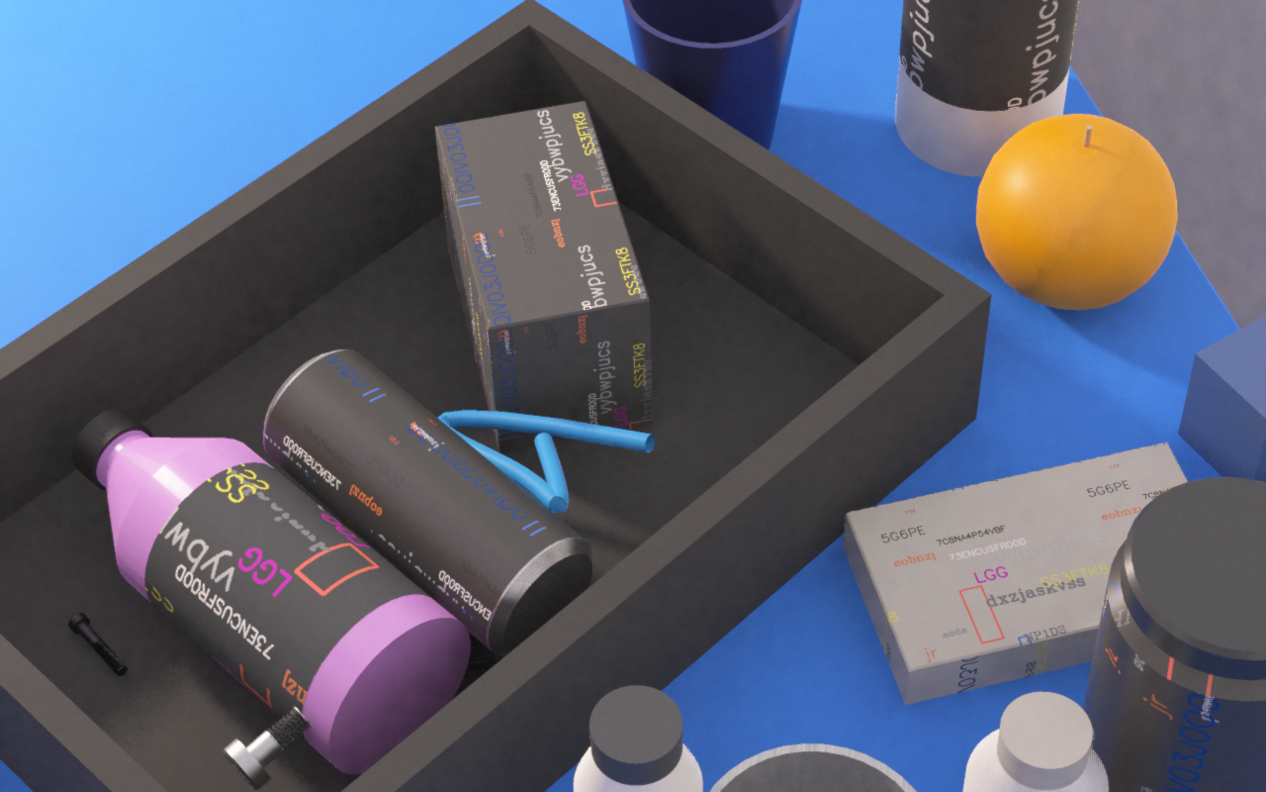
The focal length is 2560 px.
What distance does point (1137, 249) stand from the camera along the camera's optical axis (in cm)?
105.0

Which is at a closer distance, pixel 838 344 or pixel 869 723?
pixel 869 723

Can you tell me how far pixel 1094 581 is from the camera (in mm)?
974

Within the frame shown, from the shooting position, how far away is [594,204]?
1033 millimetres

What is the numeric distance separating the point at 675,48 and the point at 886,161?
0.128 metres

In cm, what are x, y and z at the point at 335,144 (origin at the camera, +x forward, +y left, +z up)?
(106.6, 12.4, 10.5)

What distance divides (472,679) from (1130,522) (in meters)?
0.261

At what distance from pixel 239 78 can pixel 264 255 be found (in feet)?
0.565

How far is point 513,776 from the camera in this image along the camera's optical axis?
36.20 inches

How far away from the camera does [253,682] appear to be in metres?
0.931

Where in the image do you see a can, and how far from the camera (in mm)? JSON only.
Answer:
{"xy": [425, 499], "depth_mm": 935}

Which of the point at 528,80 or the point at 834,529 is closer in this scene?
the point at 834,529

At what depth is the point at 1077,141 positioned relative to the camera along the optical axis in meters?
1.055

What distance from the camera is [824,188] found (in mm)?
1043

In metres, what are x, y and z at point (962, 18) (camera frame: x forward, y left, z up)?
(1.087, -0.140, 0.160)

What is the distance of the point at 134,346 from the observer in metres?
1.032

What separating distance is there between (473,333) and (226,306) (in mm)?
103

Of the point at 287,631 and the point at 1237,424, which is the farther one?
the point at 1237,424
